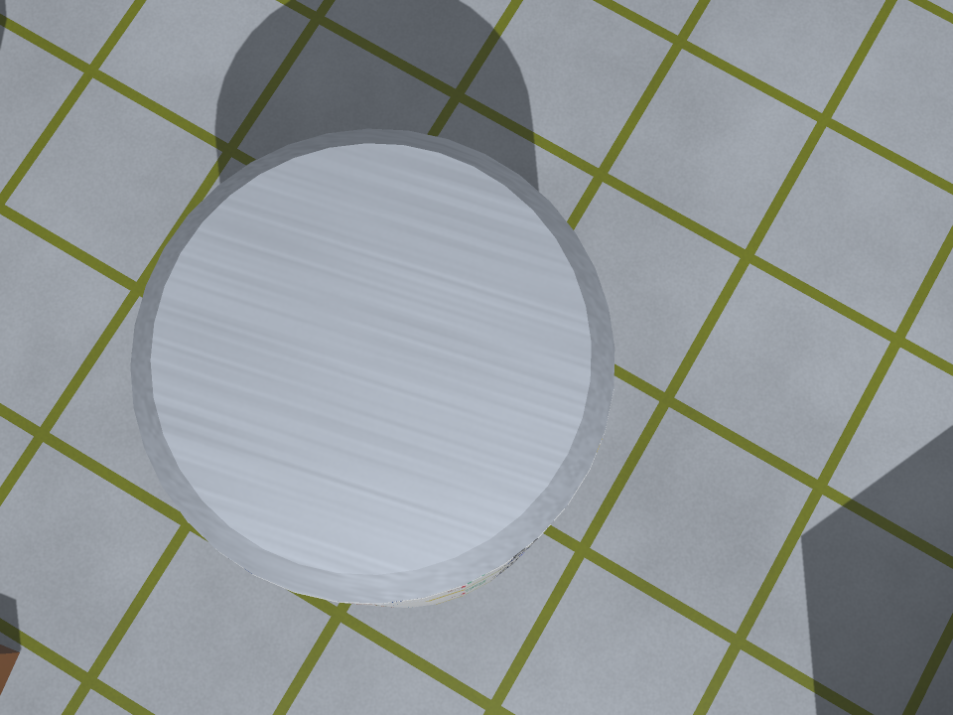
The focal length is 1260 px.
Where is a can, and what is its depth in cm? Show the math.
Pixel: (373, 367)
Endpoints: (150, 277), (595, 455)
Size in pixels = √((595 - 150)² + (455 - 277)²) = 479 px
Actual size ≈ 7.3 cm
Distance = focal length × actual size / size in pixels = 1260 × 7.3 / 479 = 19.2 cm
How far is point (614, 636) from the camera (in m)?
0.288
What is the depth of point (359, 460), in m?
0.185
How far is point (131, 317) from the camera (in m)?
0.302
